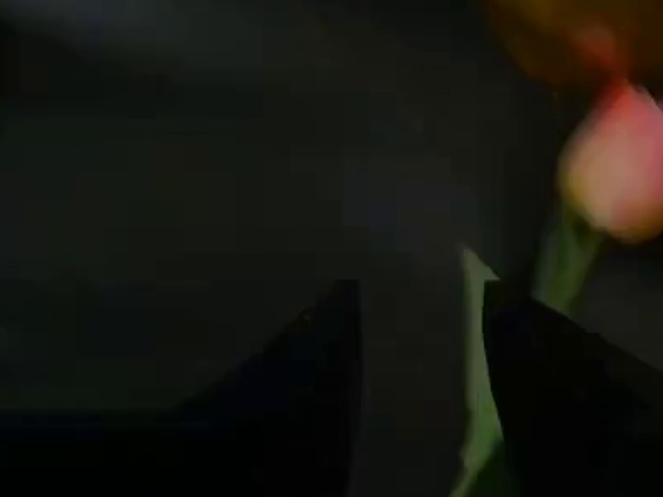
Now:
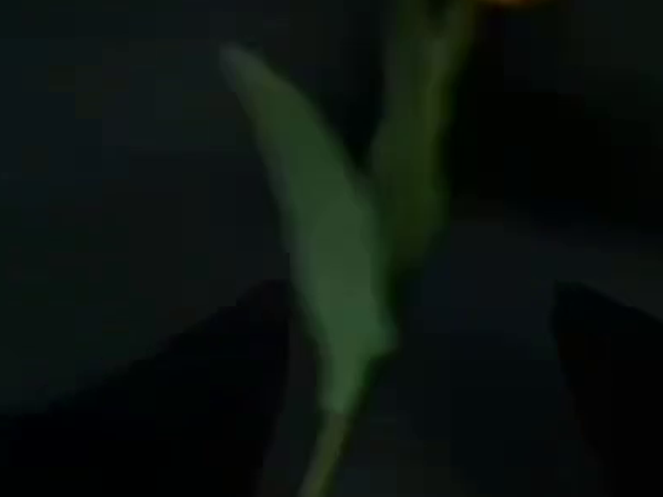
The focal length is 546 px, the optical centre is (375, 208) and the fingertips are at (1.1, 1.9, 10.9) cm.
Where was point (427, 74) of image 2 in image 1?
[569, 268]
